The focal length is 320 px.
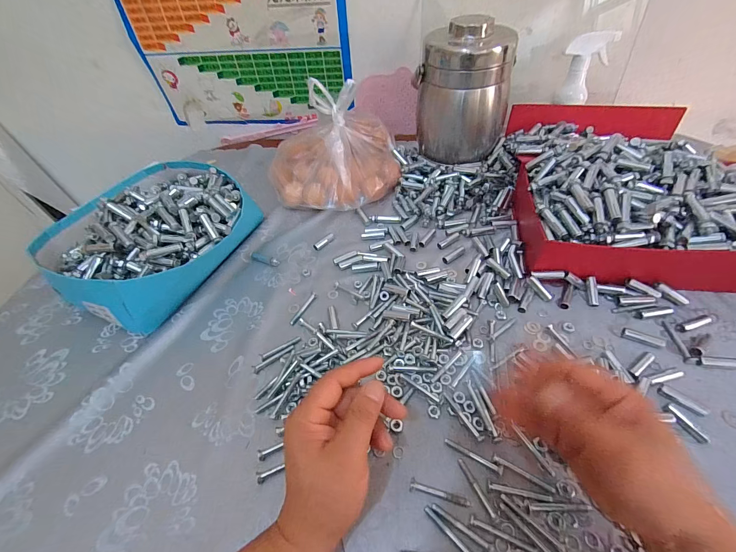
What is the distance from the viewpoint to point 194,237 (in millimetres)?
449

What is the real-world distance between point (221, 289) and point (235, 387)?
0.170m

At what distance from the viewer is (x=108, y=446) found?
1.170 feet

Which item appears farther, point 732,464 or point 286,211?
point 286,211

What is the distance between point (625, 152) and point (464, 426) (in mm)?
432

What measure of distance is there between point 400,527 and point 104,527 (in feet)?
0.916

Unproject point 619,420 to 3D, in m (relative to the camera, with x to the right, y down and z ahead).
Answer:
(0.175, 0.101, 0.224)

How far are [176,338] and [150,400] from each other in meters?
0.086

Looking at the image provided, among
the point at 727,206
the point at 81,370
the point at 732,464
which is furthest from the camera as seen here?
the point at 81,370

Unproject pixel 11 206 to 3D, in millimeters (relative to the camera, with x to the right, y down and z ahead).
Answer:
(-1173, -228, 1058)

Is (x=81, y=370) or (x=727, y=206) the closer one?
(x=727, y=206)

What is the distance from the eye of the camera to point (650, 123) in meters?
0.611

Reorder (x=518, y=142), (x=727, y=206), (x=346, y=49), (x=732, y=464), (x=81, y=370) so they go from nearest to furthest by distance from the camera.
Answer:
1. (x=732, y=464)
2. (x=727, y=206)
3. (x=81, y=370)
4. (x=518, y=142)
5. (x=346, y=49)

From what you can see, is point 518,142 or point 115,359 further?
point 518,142

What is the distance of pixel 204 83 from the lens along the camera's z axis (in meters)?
0.742

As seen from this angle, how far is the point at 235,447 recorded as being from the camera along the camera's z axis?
345 mm

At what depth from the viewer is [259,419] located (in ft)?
1.185

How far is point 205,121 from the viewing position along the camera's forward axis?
0.814m

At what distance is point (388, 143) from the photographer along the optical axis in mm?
630

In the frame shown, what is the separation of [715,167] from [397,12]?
0.570m

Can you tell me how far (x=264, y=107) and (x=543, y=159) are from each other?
24.78 inches

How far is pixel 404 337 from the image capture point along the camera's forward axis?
15.67 inches

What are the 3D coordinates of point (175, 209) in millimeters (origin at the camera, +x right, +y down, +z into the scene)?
(-266, -91, 444)
